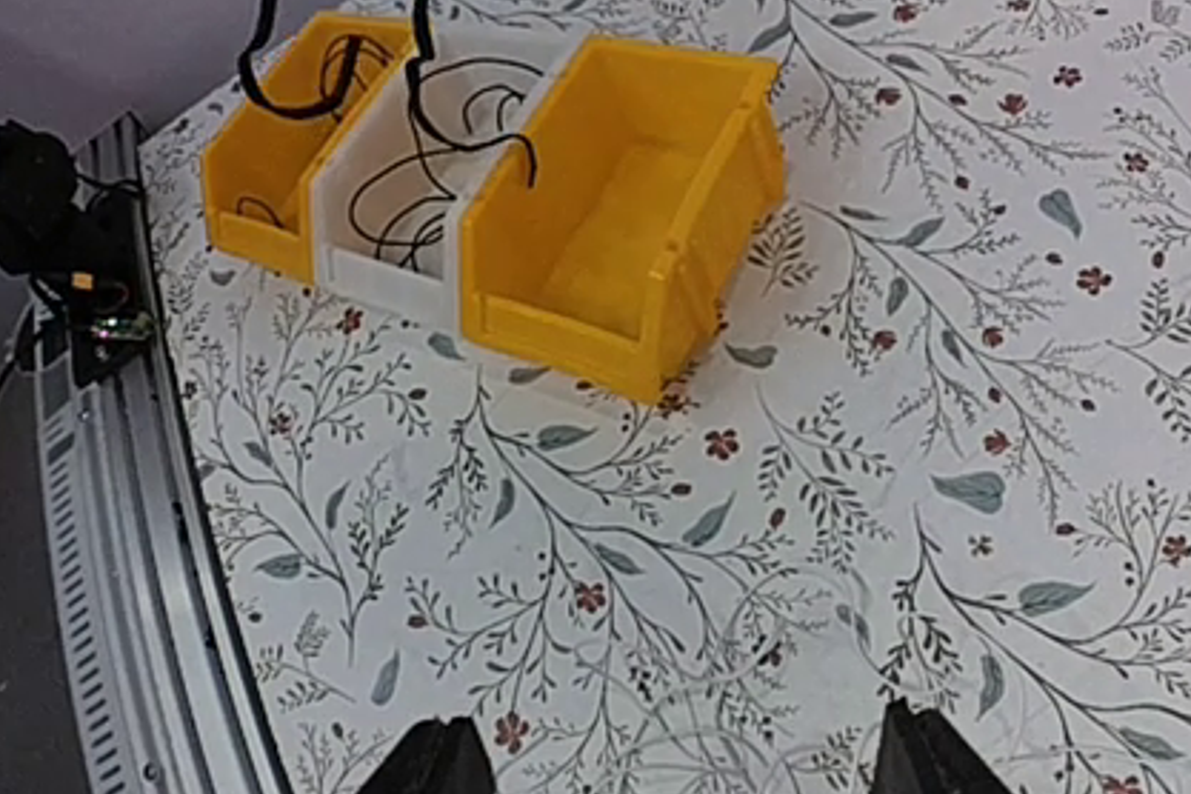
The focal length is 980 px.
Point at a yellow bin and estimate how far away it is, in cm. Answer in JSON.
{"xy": [595, 269], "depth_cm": 54.1}
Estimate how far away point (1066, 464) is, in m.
0.403
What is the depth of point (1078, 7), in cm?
55.7
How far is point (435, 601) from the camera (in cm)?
45.4
